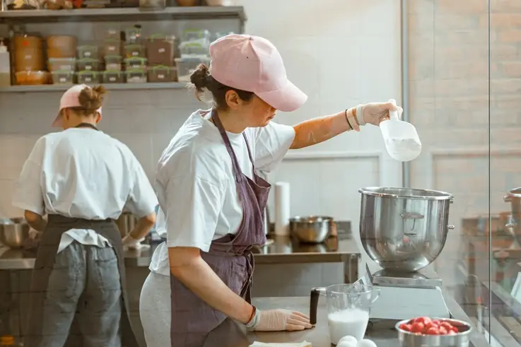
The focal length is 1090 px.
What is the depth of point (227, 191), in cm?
278.2
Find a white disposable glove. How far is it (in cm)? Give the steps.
Location: (278, 321)
Endpoints: (247, 324), (308, 320)
Apparent span = √((308 − 247)² + (324 − 320)²) = 61 px
Real span ≈ 15.3 cm
Depth = focal length × real span ÷ apparent span = 1090 × 15.3 ÷ 61 = 273.4 cm
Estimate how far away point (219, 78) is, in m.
2.740
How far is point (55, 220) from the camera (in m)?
3.599
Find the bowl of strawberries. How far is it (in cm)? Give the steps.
Location: (433, 342)
Endpoints: (399, 340), (469, 344)
Apparent span = √((469 − 399)² + (344 − 340)²) = 70 px
Real span ≈ 14.9 cm
Depth = focal length × real span ÷ apparent span = 1090 × 14.9 ÷ 70 = 232.0 cm
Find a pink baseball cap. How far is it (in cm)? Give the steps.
Location: (254, 70)
Endpoints: (213, 42), (303, 103)
Apparent span = √((303 − 213)² + (103 − 42)²) = 109 px
Real span ≈ 27.5 cm
Depth = focal length × real span ÷ apparent span = 1090 × 27.5 ÷ 109 = 275.0 cm
